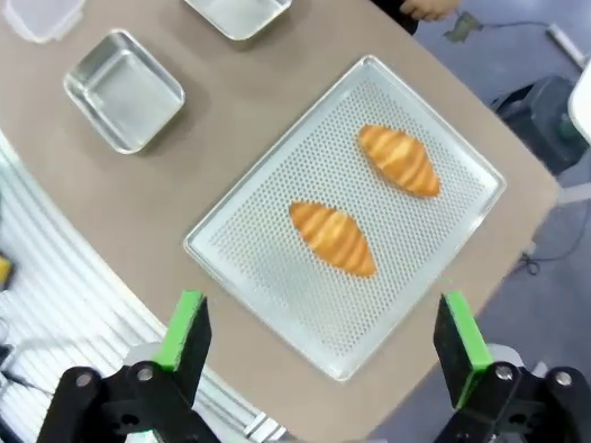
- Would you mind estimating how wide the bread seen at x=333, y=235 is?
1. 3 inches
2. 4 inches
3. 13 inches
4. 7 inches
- 1.
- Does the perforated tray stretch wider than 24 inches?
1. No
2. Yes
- 1.
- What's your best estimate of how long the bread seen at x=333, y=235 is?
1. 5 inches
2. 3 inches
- 1.
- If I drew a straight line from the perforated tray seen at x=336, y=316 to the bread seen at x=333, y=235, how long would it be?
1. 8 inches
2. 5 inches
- 2.
